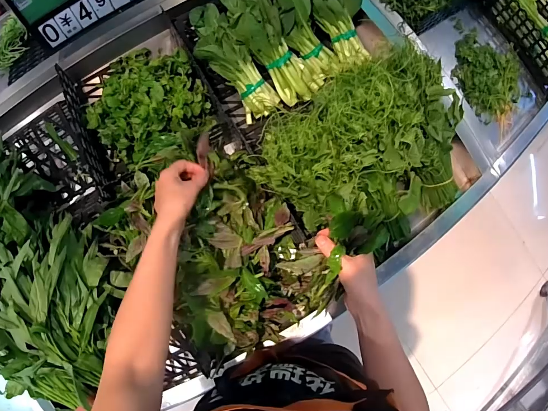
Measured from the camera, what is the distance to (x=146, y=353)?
356 mm

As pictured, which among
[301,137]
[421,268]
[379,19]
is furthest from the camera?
[421,268]

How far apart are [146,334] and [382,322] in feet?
0.96

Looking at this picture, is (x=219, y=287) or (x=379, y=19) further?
(x=379, y=19)

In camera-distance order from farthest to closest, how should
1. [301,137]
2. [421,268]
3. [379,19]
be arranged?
[421,268], [379,19], [301,137]

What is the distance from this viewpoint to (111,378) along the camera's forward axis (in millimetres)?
307

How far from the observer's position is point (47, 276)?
1.497 feet

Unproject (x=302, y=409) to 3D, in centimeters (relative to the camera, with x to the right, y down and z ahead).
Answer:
(3.1, 19.7, 28.8)

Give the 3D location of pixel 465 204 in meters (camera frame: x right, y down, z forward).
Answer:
(0.408, 0.012, 0.652)

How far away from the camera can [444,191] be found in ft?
2.18

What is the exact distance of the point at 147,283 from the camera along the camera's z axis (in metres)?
0.40

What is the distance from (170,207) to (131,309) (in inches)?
5.87

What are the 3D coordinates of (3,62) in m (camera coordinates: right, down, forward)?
(-0.819, -0.403, 0.733)

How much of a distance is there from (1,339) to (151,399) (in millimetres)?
309

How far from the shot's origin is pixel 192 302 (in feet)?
1.74

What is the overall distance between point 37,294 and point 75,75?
0.51 m

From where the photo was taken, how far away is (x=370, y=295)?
43.3cm

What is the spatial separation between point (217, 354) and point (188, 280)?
0.19 meters

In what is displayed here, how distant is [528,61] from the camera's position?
802 mm

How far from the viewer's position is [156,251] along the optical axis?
420 mm

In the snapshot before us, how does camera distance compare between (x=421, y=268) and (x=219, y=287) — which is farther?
(x=421, y=268)

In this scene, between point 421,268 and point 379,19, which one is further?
point 421,268

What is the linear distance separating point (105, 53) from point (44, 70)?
0.505 ft
